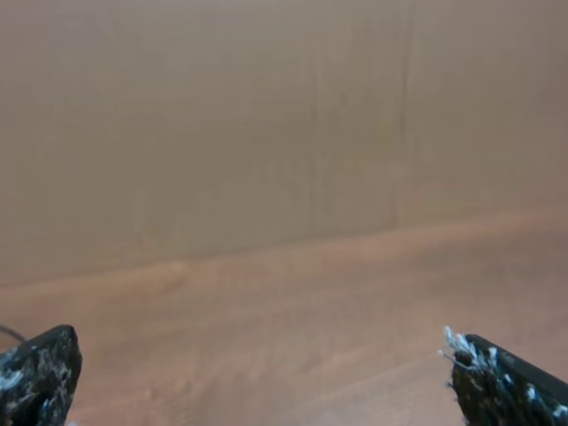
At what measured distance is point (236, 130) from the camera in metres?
0.56

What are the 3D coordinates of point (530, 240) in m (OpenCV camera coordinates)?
(0.395, 0.045, 0.624)

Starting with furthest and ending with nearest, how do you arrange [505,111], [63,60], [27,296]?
[505,111] → [27,296] → [63,60]

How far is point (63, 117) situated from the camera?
50.9 centimetres

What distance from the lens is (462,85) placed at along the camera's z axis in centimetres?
60.5

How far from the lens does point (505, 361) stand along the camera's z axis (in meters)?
0.08

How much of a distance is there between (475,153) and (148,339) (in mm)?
591

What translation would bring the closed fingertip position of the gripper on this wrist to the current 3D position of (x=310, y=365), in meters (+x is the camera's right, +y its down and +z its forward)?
(0.033, 0.134, 0.330)

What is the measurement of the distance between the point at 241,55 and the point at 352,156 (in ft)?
0.76

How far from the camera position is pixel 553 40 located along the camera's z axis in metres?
0.60

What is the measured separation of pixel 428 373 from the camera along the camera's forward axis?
1.339 feet

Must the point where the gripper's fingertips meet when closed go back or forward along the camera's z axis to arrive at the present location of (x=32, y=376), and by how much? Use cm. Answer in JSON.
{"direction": "back", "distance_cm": 2.0}

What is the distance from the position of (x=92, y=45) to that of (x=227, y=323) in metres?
0.40

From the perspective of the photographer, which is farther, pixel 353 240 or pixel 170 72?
pixel 353 240

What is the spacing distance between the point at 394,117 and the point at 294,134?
0.16 m

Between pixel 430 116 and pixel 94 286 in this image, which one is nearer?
pixel 94 286

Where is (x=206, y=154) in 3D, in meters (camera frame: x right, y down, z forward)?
(-0.116, -0.087, 0.570)

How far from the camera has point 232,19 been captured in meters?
0.50

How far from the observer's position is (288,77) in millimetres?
545

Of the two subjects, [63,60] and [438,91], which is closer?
[63,60]

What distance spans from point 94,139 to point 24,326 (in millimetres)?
272

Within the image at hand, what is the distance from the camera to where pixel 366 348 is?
44.2 cm

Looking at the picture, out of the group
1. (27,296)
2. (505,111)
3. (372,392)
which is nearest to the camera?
(372,392)

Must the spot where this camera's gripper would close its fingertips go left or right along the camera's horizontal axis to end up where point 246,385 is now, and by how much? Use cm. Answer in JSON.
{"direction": "left", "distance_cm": 3.6}

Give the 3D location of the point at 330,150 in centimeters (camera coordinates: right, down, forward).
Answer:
(7.3, -9.8, 60.8)

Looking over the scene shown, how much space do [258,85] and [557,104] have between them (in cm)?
51.0

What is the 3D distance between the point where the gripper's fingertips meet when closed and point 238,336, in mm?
396
